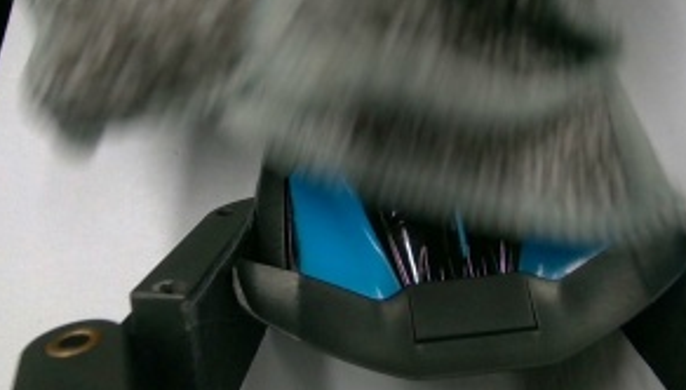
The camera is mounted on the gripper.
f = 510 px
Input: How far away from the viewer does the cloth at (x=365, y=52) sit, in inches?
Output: About 2.6 inches.
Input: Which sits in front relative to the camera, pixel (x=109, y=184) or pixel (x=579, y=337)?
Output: Pixel (x=579, y=337).
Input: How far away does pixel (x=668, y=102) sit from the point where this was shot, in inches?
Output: About 4.7 inches.
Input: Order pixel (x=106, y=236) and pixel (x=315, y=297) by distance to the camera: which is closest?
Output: Pixel (x=315, y=297).
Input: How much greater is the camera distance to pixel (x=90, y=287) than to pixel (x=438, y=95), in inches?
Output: About 1.9 inches.
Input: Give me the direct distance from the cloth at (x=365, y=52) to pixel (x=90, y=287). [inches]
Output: About 3.3 inches.
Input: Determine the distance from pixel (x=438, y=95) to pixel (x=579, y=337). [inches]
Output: About 1.4 inches.
